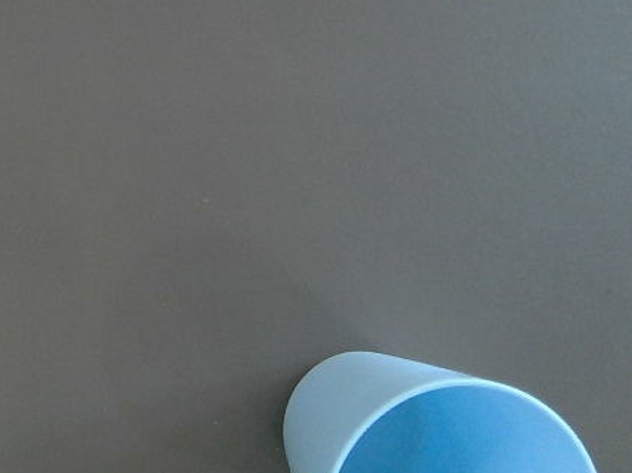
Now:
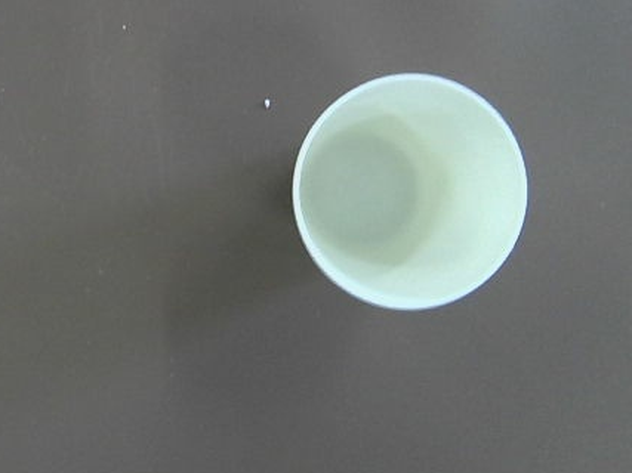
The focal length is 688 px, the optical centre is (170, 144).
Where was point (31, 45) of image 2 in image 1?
out of view
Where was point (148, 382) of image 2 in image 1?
out of view
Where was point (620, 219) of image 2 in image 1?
out of view
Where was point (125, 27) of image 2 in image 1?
out of view
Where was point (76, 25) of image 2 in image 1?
out of view
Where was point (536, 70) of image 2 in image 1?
out of view
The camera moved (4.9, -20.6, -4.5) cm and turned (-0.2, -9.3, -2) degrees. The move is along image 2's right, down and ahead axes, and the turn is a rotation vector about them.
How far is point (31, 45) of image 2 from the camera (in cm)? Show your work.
In image 1: out of view, so can't triangulate
Depth by eye ≈ 33.3 cm
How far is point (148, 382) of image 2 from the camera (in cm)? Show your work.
In image 1: out of view, so can't triangulate
Depth by eye ≈ 31.5 cm
